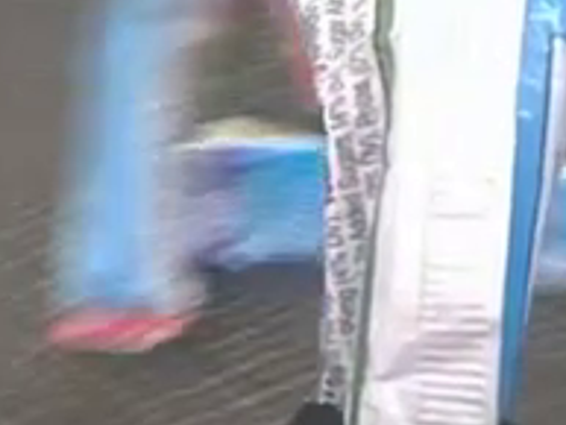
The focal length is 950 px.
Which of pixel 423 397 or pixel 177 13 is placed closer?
pixel 423 397

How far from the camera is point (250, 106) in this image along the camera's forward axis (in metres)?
0.243

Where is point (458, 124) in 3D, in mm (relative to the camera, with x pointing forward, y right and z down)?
(94, 17, -8)

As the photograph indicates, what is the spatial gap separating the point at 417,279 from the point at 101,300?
0.143m

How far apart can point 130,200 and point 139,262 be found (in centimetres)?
1.5

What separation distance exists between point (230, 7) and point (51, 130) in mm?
57

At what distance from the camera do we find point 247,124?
23.8 centimetres

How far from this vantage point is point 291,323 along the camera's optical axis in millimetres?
229

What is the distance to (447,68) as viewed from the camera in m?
0.095

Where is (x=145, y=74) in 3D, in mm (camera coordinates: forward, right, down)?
(232, -33, -32)

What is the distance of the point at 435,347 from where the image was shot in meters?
0.090

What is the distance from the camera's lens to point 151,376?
23.3cm

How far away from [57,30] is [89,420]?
0.345ft

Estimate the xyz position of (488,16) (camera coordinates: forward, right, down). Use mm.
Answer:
(97, 20, -19)

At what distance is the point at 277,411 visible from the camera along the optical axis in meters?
0.224

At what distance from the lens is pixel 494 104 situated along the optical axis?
94 mm

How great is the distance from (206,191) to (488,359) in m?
0.141

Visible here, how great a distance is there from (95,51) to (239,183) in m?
0.065

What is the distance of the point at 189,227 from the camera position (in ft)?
0.732

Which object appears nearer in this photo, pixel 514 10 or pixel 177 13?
pixel 514 10
